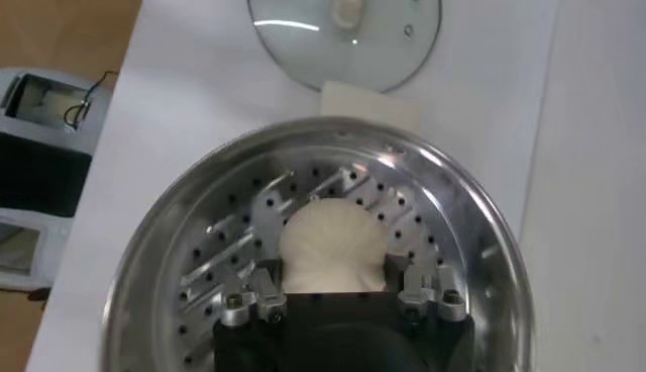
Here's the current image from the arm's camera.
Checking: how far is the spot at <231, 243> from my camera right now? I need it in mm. 286 millimetres
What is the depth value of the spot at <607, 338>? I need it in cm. 50.0 centimetres
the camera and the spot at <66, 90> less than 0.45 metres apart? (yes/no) no
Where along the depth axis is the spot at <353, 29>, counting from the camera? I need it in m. 0.476 metres
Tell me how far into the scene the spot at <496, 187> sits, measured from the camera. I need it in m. 0.496 metres
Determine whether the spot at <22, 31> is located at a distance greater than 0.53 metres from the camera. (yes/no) yes
